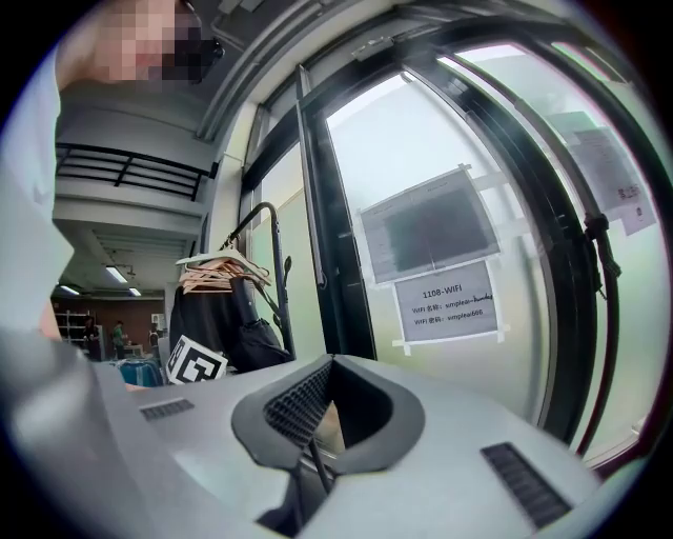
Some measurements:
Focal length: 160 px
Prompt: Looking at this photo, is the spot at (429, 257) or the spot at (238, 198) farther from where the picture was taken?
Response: The spot at (238, 198).

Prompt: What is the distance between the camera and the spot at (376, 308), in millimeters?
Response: 562 mm.

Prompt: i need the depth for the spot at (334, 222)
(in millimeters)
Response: 680 mm.

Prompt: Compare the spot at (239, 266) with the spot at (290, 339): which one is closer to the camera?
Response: The spot at (290, 339).

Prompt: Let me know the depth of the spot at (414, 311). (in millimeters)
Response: 479 mm.

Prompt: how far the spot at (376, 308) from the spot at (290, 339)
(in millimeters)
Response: 325 mm.

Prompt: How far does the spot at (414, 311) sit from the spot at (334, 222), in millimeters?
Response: 479 mm.

